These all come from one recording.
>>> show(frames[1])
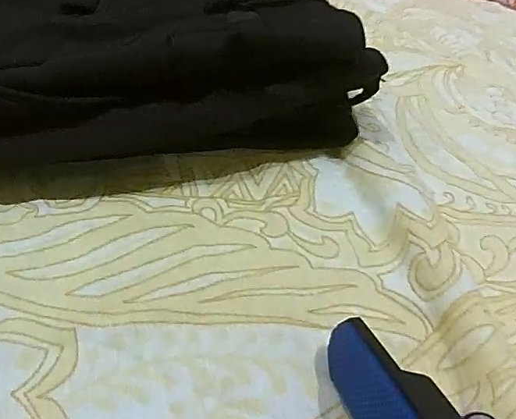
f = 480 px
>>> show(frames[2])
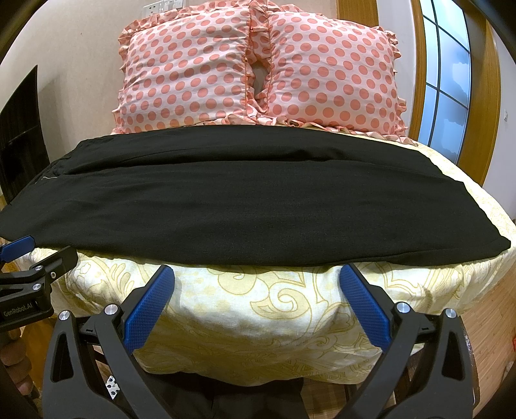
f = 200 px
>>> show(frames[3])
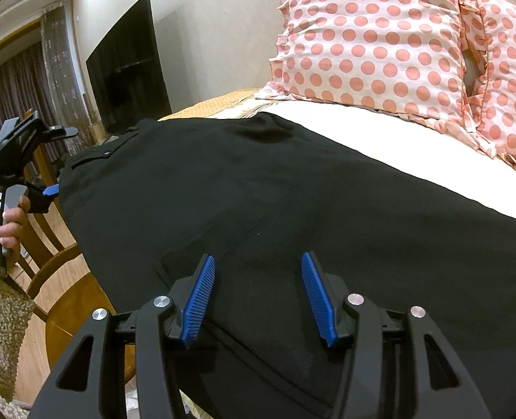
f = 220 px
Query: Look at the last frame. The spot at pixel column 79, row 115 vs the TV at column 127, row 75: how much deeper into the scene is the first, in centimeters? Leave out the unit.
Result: 108.6
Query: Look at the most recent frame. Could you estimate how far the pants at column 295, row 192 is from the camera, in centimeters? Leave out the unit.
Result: 17.0
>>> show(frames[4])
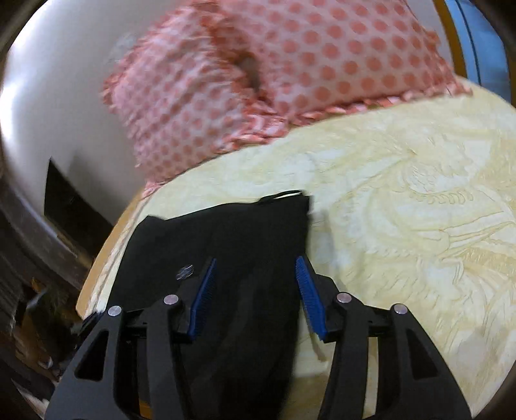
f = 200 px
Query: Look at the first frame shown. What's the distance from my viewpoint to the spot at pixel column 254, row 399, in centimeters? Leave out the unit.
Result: 10.8
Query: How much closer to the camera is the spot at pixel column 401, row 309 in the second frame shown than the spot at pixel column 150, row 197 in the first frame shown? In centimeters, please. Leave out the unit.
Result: 9.0
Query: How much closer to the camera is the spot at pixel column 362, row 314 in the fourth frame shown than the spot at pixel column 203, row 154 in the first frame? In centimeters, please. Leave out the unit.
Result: 10.4
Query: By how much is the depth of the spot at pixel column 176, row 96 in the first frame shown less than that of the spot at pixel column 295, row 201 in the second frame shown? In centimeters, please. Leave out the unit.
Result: 2.3
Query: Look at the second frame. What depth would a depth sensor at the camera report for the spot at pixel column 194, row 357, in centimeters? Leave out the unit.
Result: 10.6
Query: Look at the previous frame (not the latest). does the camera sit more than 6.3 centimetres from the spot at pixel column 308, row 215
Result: yes
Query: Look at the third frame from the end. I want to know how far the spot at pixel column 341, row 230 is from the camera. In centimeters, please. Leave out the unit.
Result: 13.1
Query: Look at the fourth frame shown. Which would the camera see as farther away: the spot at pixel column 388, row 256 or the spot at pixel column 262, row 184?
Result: spot at pixel column 262, row 184
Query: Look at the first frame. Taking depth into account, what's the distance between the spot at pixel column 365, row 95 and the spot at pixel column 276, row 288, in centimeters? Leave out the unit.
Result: 8.3
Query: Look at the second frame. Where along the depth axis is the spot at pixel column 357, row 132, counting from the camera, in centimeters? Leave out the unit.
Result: 43.1
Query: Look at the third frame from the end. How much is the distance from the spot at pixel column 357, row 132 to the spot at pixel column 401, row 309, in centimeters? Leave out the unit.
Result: 48.1
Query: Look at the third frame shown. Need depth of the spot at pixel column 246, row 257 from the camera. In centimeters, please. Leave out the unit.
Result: 13.2
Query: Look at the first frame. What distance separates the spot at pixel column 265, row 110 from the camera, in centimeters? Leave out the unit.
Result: 15.1
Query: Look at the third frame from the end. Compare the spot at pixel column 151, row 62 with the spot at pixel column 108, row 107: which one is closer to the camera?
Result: spot at pixel column 151, row 62
